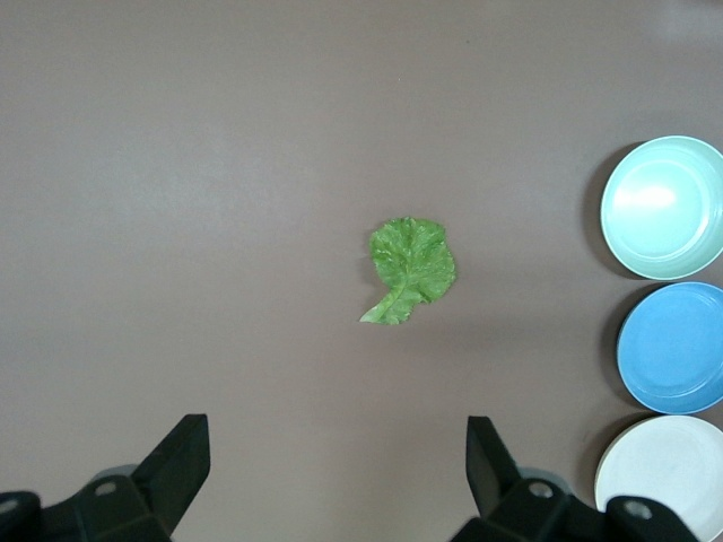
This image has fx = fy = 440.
The estimated depth of the surface at column 630, row 149 from the camera is 24.2 inches.
In camera coordinates, the surface at column 421, row 210 has a depth of 24.2 inches.
The z-distance from the camera to the surface at column 363, row 224 is 24.2 inches.
The camera sees the surface at column 502, row 62 at a depth of 23.4 inches.
The surface at column 542, row 108 sits 23.8 inches from the camera.
